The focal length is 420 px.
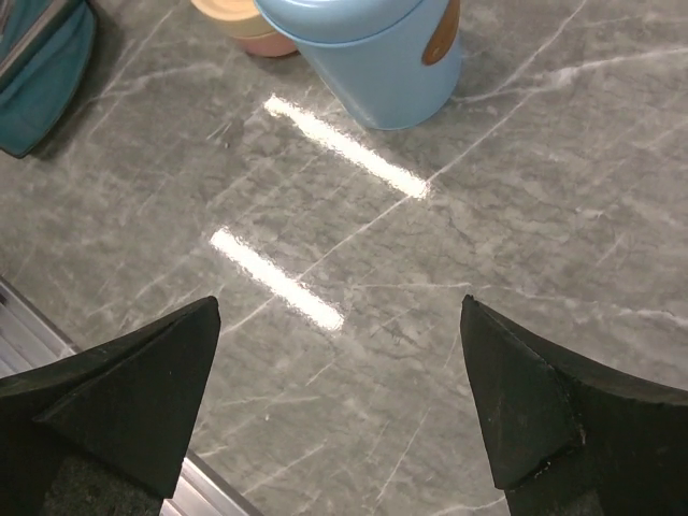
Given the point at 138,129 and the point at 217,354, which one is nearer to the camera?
the point at 217,354

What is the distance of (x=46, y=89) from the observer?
0.427 metres

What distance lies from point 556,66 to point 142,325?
42.2cm

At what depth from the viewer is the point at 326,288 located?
35.6 cm

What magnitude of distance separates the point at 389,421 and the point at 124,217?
0.318 meters

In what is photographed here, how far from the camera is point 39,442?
0.066 m

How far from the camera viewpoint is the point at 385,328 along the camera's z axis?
0.341m

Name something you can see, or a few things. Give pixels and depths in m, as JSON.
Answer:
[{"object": "blue canister", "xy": [366, 54], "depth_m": 0.221}]

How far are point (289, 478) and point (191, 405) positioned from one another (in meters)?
0.276

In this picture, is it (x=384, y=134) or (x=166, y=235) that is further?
(x=166, y=235)

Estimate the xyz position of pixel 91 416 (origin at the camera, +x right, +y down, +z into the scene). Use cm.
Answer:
(-4.9, 3.0, 7.9)

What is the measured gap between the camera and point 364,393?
0.344 m

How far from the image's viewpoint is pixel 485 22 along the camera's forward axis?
0.327m

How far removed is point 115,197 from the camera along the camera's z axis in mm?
420

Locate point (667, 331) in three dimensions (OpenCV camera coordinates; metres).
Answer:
(0.216, 0.052, 0.287)

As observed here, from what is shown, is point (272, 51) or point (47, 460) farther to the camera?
point (272, 51)

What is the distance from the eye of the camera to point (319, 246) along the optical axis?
14.13 inches

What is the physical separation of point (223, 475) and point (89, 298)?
0.221 meters
